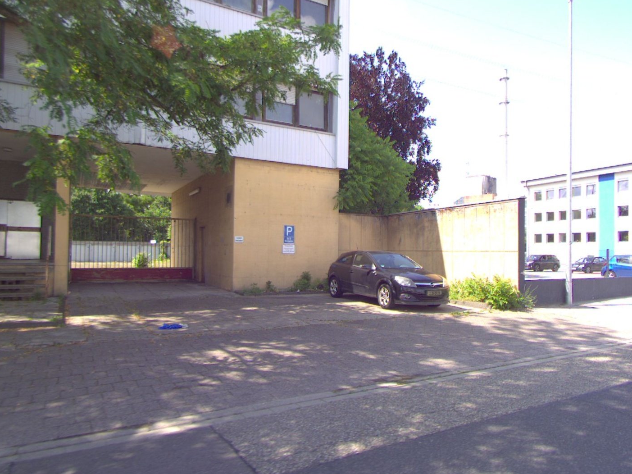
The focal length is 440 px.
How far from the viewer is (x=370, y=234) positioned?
1719cm

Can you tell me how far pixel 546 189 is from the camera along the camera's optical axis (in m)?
64.7

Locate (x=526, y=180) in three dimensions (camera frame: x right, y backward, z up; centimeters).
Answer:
(3165, -6689, 813)

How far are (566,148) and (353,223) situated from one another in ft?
24.0

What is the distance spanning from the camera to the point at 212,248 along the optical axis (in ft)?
52.4

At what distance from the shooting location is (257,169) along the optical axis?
14619mm

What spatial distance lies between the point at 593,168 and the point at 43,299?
6440 centimetres

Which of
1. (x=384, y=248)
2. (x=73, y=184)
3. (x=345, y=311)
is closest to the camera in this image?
(x=73, y=184)

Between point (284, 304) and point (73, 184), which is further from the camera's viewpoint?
point (284, 304)

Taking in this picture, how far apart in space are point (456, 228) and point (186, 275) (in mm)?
10840

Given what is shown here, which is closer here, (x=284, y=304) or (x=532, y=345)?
(x=532, y=345)

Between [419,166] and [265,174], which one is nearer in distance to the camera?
[265,174]

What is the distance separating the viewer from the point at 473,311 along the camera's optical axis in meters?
11.2

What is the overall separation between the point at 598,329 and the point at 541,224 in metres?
62.0

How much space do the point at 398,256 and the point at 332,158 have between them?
413cm

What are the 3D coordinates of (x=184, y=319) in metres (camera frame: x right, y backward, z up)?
(-2.69, -9.02, -1.62)

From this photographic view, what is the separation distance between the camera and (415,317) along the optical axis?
9.93 meters

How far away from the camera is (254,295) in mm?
13302

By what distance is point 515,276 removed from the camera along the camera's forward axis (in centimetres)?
1185

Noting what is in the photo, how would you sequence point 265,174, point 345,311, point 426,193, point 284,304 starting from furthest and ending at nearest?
point 426,193 → point 265,174 → point 284,304 → point 345,311

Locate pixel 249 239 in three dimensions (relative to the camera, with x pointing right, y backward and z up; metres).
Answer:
(-2.19, -14.49, -0.06)

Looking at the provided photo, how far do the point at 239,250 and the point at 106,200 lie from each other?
232ft

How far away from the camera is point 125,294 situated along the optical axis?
12.7 meters
